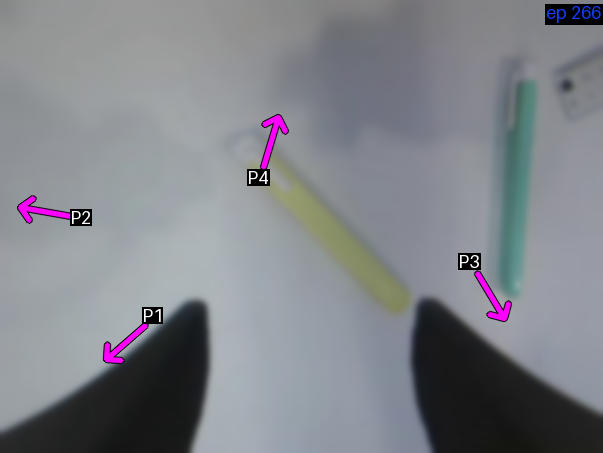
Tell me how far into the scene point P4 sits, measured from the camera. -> 24.7 centimeters
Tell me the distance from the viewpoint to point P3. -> 26.7 centimeters
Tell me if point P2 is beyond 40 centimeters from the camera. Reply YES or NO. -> NO
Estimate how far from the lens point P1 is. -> 25.3 centimeters
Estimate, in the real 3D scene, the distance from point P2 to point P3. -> 27.0 centimeters
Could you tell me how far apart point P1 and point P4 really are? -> 16.0 centimeters
